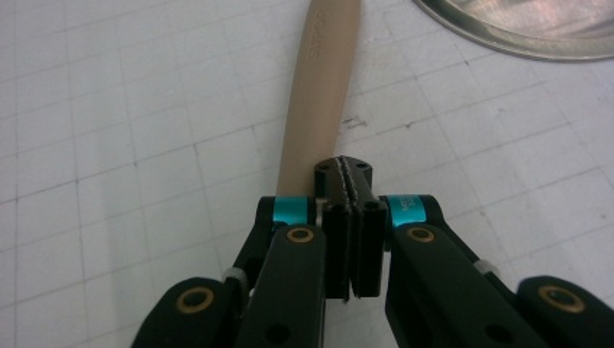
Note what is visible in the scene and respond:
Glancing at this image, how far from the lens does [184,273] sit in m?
0.11

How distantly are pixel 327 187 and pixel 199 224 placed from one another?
5.6 centimetres

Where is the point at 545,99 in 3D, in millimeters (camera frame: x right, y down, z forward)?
(96, -30, 126)

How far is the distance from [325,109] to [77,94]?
0.371 ft

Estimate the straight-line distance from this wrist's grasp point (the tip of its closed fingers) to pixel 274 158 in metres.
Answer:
0.03

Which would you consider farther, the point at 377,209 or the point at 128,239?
the point at 128,239

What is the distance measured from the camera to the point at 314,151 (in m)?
0.10

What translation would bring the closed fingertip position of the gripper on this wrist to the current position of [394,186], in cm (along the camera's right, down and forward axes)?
(2.4, -0.2, 0.4)

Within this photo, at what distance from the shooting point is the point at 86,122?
0.13 m

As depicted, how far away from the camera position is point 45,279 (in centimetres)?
11.1

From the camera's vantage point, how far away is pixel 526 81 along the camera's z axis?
0.13 m

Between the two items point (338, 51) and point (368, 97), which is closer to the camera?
point (338, 51)

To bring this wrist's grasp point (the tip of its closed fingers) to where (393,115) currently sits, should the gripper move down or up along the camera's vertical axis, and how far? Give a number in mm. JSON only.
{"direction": "up", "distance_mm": 30}

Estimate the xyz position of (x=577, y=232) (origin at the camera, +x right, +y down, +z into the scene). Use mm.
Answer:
(93, 21, 108)

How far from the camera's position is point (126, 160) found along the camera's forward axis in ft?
0.41

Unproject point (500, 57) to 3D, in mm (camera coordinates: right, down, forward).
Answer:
(82, -49, 133)

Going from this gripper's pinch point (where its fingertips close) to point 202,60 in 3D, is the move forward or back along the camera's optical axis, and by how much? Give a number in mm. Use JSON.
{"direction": "forward", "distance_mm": 27}

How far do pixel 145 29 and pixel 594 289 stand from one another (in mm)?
205

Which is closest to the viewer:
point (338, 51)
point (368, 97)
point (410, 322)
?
point (410, 322)

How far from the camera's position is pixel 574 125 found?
12.1 cm

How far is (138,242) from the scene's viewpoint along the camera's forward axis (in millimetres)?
114

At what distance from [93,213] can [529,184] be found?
0.533 feet

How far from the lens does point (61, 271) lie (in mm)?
111

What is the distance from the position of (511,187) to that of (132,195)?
14.2 cm

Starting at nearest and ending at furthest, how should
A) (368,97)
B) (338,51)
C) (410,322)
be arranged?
(410,322) < (338,51) < (368,97)

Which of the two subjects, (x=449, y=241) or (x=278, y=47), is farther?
(x=278, y=47)
